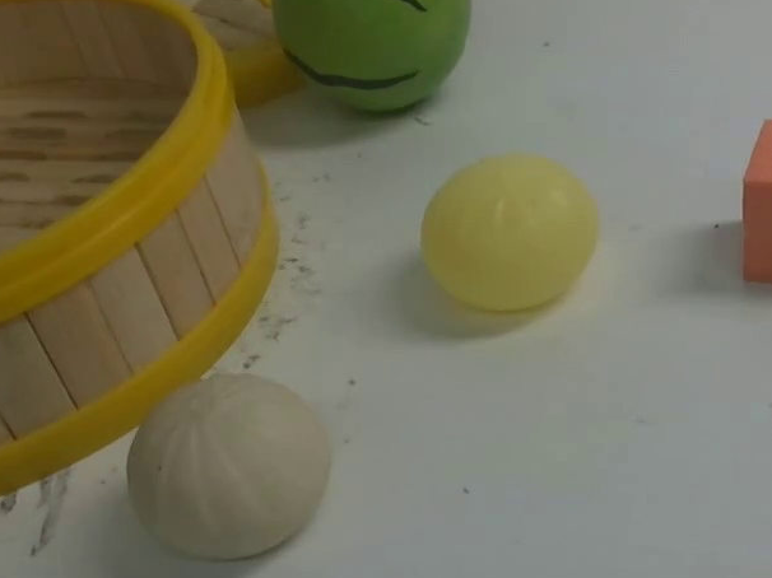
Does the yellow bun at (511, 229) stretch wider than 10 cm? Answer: No
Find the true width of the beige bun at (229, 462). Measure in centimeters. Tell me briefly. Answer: Somewhere near 5 cm.
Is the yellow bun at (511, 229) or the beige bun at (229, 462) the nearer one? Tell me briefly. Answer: Going with the beige bun.
